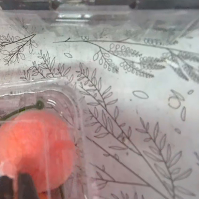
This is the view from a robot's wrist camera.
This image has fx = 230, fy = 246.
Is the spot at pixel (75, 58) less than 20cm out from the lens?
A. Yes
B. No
A

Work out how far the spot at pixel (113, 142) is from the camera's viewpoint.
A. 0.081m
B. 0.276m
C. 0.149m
C

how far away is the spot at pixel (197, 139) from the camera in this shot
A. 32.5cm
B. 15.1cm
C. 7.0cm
B

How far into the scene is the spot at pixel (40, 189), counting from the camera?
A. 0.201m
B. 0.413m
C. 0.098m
C

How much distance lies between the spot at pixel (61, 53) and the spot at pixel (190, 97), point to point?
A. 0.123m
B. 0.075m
B

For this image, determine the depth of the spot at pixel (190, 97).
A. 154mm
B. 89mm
A

